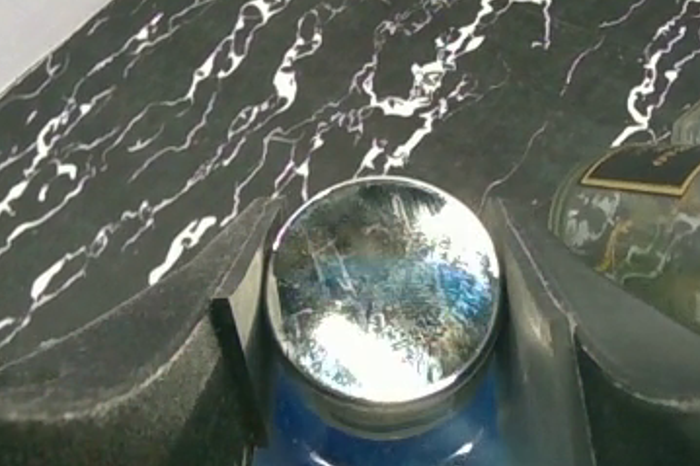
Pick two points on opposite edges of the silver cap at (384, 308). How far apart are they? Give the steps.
Physical size ≈ 3.8 cm
Endpoints: (384, 178), (384, 435)
Size in the image = 435 − 178 = 257 px
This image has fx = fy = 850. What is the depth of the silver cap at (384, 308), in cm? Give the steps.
Depth = focal length × physical size / size in the image = 850 × 3.8 / 257 = 12.6 cm
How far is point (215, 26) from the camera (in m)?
0.607
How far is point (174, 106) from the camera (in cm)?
56.7
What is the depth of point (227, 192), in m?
0.517
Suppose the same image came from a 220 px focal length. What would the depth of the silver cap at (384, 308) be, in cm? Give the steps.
Depth = focal length × physical size / size in the image = 220 × 3.8 / 257 = 3.3 cm
